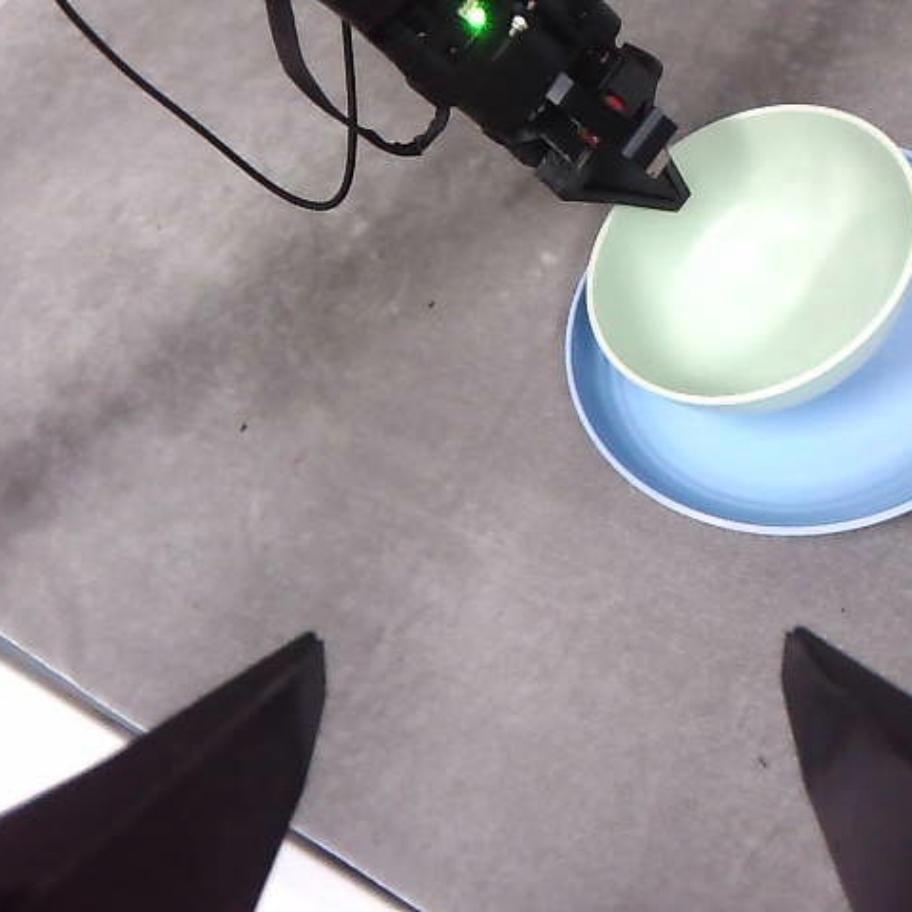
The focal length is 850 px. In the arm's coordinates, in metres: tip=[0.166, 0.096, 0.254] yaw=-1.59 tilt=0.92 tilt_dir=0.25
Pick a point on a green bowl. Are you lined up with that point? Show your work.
Green bowl: at (747, 299)
Where the gripper would land if it went straight down: (755, 826)
Gap right in the image ≈ 0.022 m
Gap up in the image ≈ 0.220 m
Image right, in the arm's axes = (cos(yaw), sin(yaw)) = (cos(-1.59), sin(-1.59)) = (-0.019, -1.000)
Image up, in the arm's axes = (-sin(yaw), cos(yaw)) = (1.000, -0.019)
Move = gap right × image right + gap up × image up = 0.022 × (-0.019, -1.000) + 0.220 × (1.000, -0.019) = (0.220, -0.026) m
New position = tip + move = (0.166, 0.096) + (0.220, -0.026) = (0.386, 0.070) m
Distance to move = √(0.220² + (-0.026)²) = 0.222 m
Lined up (within 0.02 m)? 0.222 ≥ 0.02, so no
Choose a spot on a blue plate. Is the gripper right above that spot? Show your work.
Blue plate: at (865, 455)
Where the gripper would land if it went straight down: (755, 826)
Gap right in the image ≈ 0.060 m
Gap up in the image ≈ 0.141 m
Image right, in the arm's axes = (cos(yaw), sin(yaw)) = (cos(-1.59), sin(-1.59)) = (-0.019, -1.000)
Image up, in the arm's axes = (-sin(yaw), cos(yaw)) = (1.000, -0.019)
Move = gap right × image right + gap up × image up = 0.060 × (-0.019, -1.000) + 0.141 × (1.000, -0.019) = (0.140, -0.063) m
New position = tip + move = (0.166, 0.096) + (0.140, -0.063) = (0.306, 0.033) m
Distance to move = √(0.140² + (-0.063)²) = 0.154 m
Lined up (within 0.02 m)? 0.154 ≥ 0.02, so no
